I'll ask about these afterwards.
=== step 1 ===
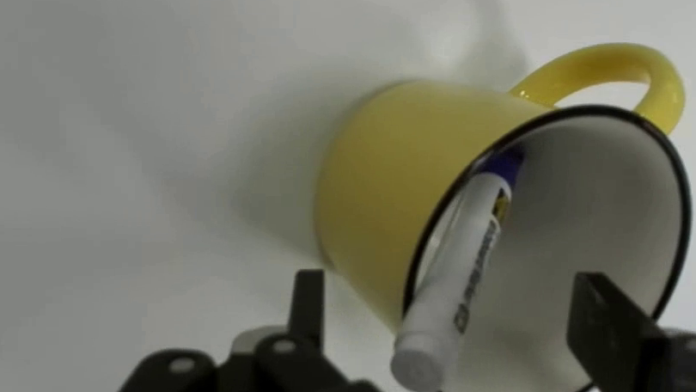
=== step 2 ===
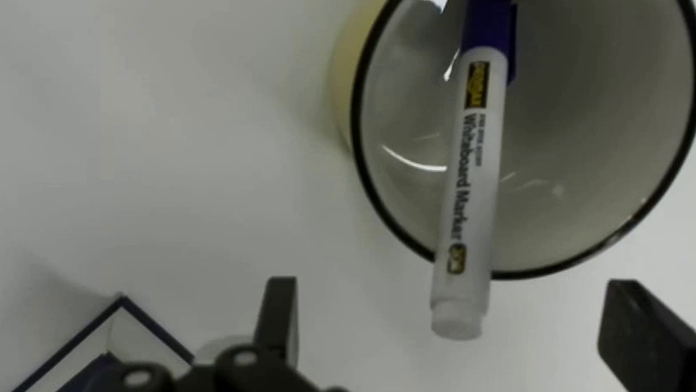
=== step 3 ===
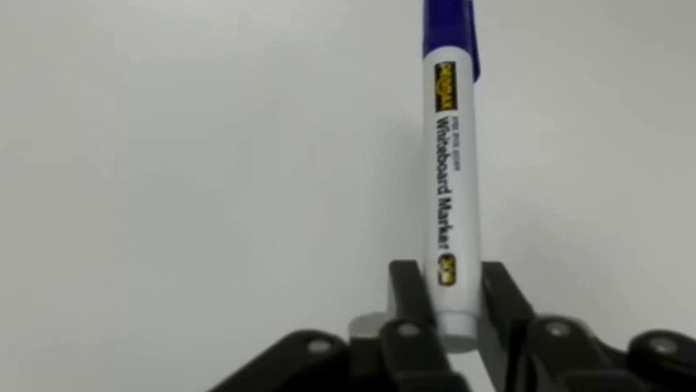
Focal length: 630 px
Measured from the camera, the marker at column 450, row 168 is 17.4 cm away.
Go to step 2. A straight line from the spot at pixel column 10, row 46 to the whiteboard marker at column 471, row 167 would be 17.0 cm long.
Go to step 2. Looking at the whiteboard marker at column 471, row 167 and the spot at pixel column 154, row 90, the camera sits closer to the whiteboard marker at column 471, row 167.
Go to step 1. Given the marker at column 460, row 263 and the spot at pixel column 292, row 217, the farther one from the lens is the spot at pixel column 292, row 217.
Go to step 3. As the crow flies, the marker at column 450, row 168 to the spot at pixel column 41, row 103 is 27.0 cm.
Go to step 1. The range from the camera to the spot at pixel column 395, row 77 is 23.2 cm.
